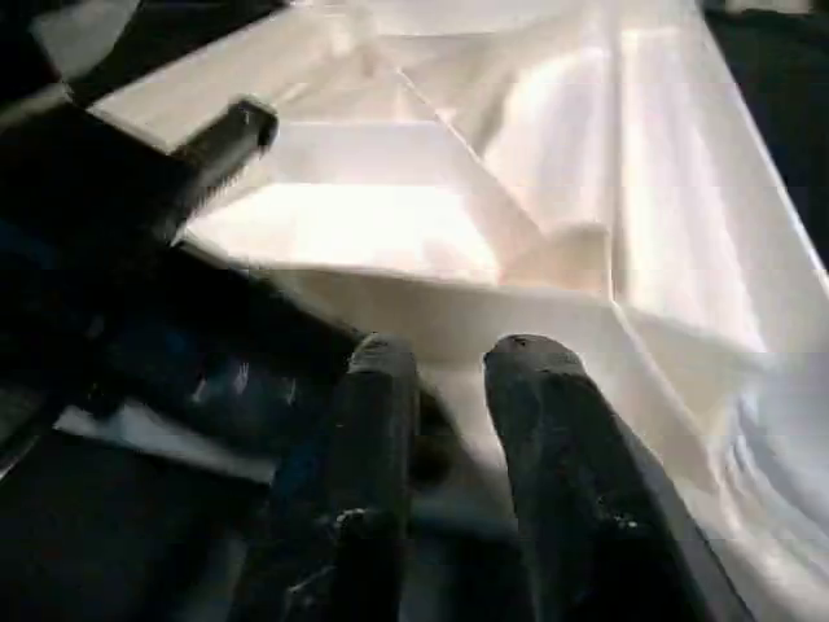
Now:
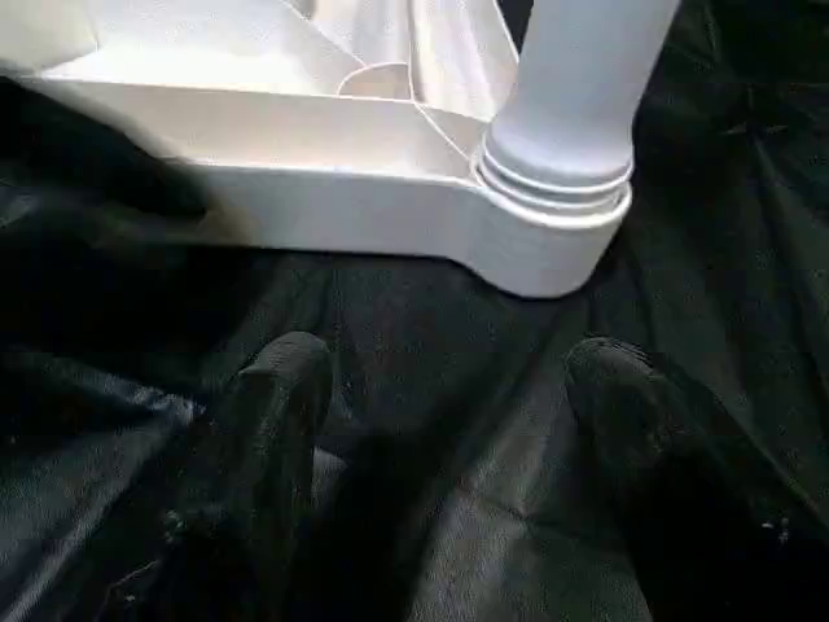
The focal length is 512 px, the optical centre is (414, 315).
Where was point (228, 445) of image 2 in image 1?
on the gripper
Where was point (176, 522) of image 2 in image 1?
on the gripper
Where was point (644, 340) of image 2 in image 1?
out of view
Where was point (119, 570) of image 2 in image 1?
on the gripper
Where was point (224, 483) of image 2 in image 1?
on the gripper
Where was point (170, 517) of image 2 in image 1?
on the gripper
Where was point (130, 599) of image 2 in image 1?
on the gripper
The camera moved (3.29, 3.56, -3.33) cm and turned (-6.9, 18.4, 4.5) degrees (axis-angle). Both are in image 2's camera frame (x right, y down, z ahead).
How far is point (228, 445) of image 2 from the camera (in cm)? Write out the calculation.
Match in image 1: it moves with the camera, so can't triangulate
Depth by eye ≈ 7.0 cm
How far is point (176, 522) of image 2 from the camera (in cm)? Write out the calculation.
Match in image 1: it moves with the camera, so can't triangulate
Depth by eye ≈ 6.0 cm
